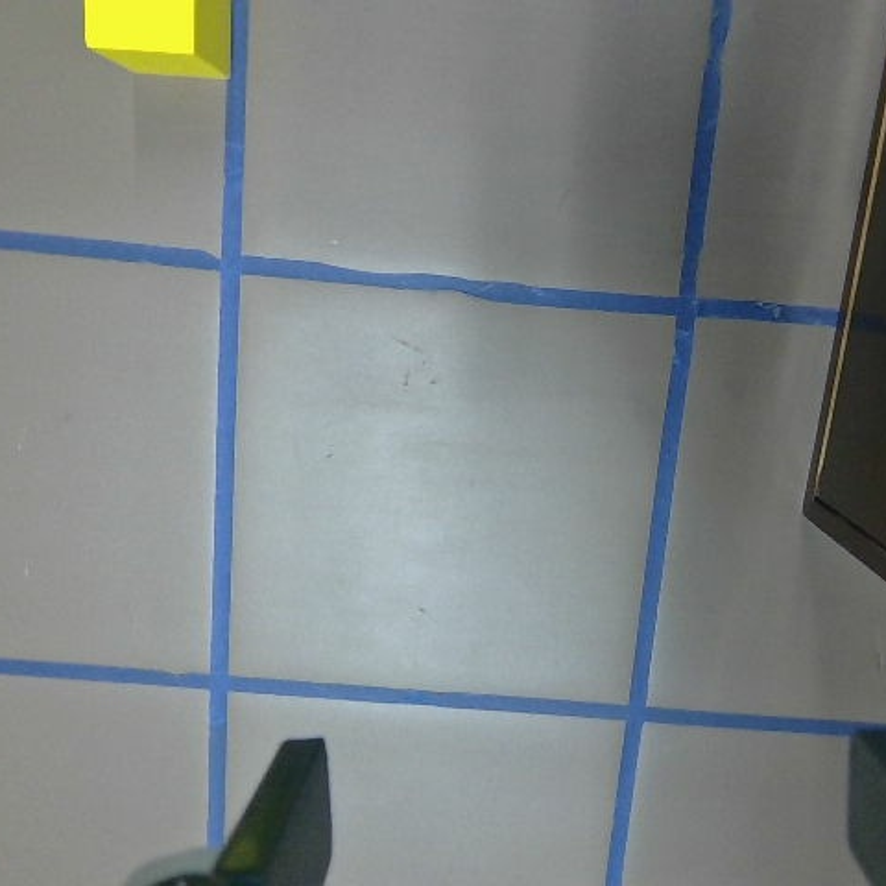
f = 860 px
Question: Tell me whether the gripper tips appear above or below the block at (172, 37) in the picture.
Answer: In the picture, the gripper tips are below the block at (172, 37).

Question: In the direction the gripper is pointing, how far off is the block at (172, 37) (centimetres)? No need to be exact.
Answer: 24 cm in the pointing direction.

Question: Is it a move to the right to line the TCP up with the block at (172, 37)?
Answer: no

